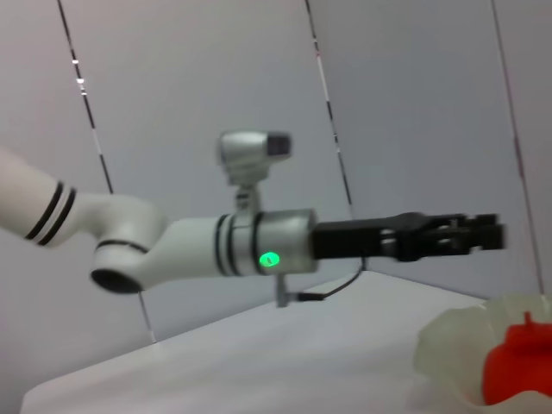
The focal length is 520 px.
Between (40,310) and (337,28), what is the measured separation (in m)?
0.650

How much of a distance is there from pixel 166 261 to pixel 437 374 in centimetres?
26.7

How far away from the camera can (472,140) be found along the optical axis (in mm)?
660

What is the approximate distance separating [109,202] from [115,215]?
0.018 metres

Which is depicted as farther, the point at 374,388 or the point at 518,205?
the point at 518,205

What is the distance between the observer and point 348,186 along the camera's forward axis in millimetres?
980

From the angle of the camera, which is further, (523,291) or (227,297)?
(227,297)

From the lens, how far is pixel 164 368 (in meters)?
0.739

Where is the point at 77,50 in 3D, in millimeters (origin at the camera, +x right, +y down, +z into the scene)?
(-312, -241, 806)

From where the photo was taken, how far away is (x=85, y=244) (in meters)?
0.829

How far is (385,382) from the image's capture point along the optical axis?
0.555m

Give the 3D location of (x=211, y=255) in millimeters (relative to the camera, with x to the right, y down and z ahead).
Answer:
(-66, 45, 491)

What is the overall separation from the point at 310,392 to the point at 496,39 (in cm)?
43.9

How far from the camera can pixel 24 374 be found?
81.3cm

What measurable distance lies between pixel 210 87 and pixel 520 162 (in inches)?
19.82

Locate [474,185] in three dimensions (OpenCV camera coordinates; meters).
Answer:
(0.249, -0.030, 0.678)

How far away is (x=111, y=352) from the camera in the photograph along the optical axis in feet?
2.809

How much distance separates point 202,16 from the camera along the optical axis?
86.7 centimetres

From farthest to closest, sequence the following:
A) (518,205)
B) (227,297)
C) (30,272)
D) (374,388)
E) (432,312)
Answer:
(227,297), (30,272), (432,312), (518,205), (374,388)

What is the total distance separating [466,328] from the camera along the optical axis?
53.3cm

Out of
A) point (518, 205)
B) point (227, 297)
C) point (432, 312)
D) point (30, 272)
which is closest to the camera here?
point (518, 205)

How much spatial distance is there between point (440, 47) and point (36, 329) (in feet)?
2.345

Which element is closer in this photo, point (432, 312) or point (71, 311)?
point (432, 312)
